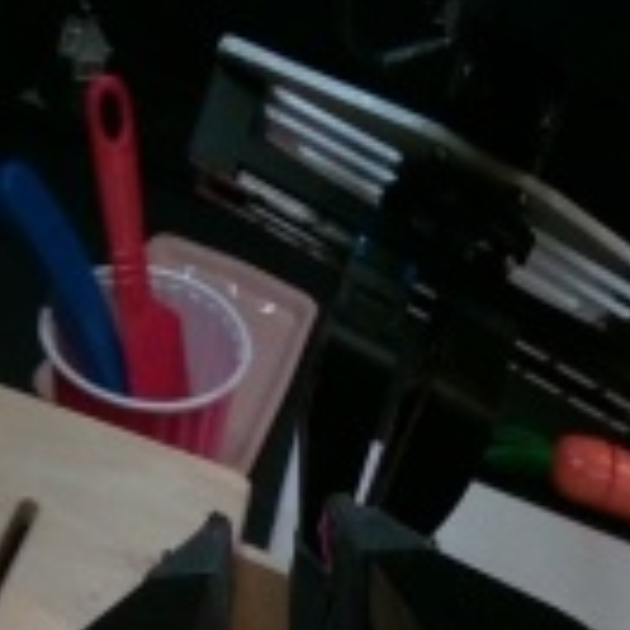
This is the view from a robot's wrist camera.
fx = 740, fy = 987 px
Which is nearer in depth, the point at (376,613) or the point at (196,523)?
Answer:
The point at (376,613).
How distant is the point at (338,556) from the point at (376,613)?
Answer:
23 mm.
Give the depth of the point at (513,442) relative to the camera.
Answer:
553 mm.
i need the depth for the point at (457,310)
Answer:
201 mm.
At what distance from the camera does the point at (622,485) appear?
Answer:
544 mm.
